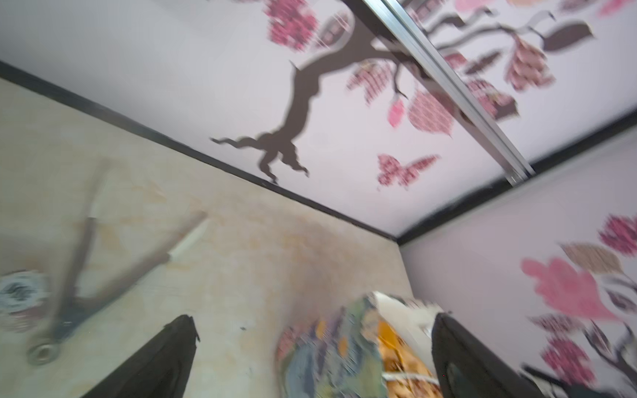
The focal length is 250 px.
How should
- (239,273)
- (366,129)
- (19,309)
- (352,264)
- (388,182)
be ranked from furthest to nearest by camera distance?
(388,182), (352,264), (366,129), (239,273), (19,309)

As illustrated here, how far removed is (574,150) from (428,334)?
670 millimetres

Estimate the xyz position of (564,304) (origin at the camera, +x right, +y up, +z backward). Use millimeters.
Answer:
(563, -226, -588)

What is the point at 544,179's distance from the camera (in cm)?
68.5

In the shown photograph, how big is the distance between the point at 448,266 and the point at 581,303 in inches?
11.48

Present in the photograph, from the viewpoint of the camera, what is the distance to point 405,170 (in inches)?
27.55

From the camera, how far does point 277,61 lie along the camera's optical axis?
0.429 meters

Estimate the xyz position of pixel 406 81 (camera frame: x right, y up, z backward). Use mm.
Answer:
(174, 220, -487)

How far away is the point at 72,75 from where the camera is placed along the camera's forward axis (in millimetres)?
399

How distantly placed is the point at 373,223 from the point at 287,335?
1.717ft

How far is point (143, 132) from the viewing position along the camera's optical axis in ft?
1.533

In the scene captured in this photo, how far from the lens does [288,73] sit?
0.449 meters

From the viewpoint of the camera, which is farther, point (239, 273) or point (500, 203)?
point (500, 203)

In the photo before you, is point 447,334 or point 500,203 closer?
point 447,334

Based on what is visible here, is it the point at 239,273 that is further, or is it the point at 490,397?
the point at 239,273

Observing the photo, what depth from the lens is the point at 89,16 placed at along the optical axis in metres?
0.343

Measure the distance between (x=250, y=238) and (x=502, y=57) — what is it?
1.922 ft

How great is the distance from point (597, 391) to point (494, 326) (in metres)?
0.501

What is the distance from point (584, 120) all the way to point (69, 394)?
102.9 cm

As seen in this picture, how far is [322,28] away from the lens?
396 mm

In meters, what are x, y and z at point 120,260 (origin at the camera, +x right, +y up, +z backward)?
(-0.280, -0.080, -0.341)

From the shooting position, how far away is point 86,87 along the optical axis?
416 millimetres

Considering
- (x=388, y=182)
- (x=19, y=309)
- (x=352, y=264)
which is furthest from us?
(x=388, y=182)
